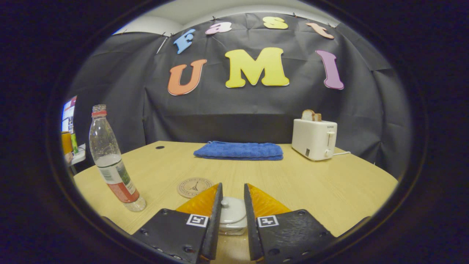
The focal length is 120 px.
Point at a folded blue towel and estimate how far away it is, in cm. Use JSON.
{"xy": [240, 150], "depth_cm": 47.4}
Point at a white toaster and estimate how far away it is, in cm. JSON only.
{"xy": [314, 139], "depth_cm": 36.2}
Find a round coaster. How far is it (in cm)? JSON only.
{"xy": [194, 186], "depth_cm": 24.6}
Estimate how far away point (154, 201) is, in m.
0.167
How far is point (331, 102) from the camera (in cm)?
47.0
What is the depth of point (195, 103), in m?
0.676
